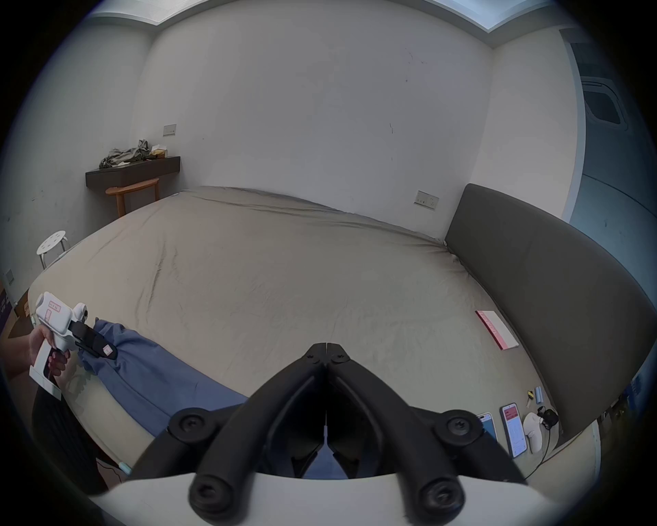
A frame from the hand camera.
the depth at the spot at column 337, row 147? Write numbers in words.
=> One hundred twelve centimetres.
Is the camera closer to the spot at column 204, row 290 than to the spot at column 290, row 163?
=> Yes.
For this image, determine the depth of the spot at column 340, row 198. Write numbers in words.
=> One hundred twenty-nine centimetres.
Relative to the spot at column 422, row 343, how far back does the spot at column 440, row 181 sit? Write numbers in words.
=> Seventy centimetres.
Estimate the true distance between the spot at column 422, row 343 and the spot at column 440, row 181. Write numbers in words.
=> One hundred nineteen centimetres.
